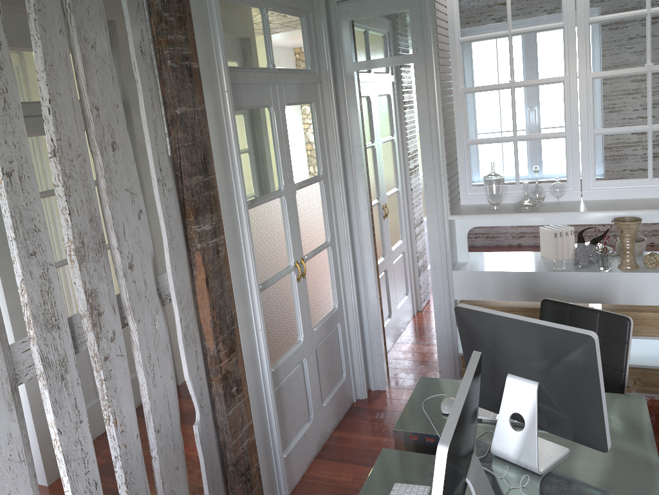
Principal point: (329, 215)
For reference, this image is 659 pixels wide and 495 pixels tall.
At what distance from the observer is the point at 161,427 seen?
2.07 metres

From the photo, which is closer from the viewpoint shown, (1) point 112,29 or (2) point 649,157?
(2) point 649,157

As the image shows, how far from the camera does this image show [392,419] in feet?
11.6

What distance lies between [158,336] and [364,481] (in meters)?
1.55

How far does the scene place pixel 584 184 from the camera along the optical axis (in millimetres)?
3443

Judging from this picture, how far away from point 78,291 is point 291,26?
6.51 feet

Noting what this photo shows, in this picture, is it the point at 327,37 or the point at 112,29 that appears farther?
the point at 112,29

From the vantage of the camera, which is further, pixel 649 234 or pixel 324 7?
pixel 649 234

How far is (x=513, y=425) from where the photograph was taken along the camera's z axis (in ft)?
6.78

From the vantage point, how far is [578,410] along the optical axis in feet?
5.70

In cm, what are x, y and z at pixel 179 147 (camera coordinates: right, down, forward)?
(-57, -26, 218)

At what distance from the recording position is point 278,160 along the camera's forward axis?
2963mm

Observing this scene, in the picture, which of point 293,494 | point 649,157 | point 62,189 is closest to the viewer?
point 62,189

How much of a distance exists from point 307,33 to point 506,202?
63.8 inches

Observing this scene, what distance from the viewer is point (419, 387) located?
7.92ft

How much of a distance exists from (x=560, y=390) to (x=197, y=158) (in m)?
1.53

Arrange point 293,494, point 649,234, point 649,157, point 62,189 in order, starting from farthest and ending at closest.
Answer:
point 649,234 → point 649,157 → point 293,494 → point 62,189

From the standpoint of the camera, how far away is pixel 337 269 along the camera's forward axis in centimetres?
361

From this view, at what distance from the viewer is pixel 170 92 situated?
2.14 metres

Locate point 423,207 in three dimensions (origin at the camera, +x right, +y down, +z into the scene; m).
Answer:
(0.94, -0.08, 5.70)

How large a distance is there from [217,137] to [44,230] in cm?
89

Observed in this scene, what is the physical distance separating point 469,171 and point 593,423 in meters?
2.17

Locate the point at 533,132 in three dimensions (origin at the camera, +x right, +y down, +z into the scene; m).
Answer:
(1.26, -0.51, 3.52)
